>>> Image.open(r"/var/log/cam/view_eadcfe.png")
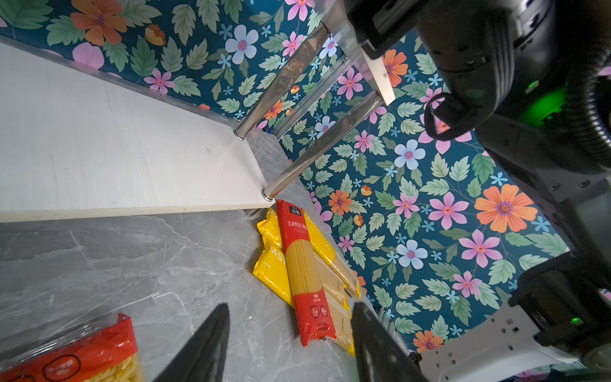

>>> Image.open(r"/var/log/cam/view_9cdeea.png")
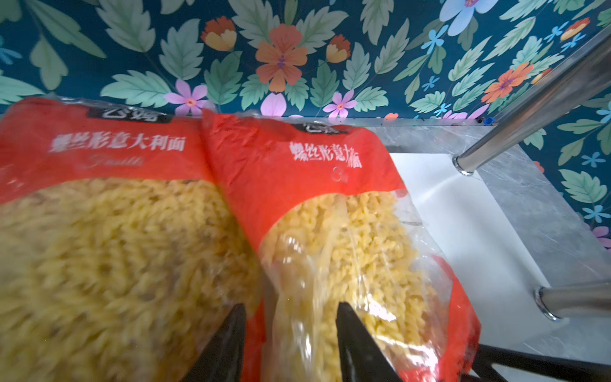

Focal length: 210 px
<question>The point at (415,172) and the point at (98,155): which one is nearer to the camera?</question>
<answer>the point at (98,155)</answer>
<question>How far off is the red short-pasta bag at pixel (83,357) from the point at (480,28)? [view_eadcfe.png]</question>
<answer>around 13.6 in</answer>
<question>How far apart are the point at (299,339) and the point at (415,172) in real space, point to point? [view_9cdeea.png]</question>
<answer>around 9.1 in</answer>
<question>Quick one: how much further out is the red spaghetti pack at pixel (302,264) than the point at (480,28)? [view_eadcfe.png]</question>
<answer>around 13.4 in</answer>
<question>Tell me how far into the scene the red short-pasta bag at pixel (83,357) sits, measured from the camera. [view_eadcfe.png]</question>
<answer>around 6.8 in</answer>
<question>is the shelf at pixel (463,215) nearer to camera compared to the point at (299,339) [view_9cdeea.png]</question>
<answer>no</answer>
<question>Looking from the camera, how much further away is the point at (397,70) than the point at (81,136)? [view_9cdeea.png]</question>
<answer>around 8.7 in</answer>
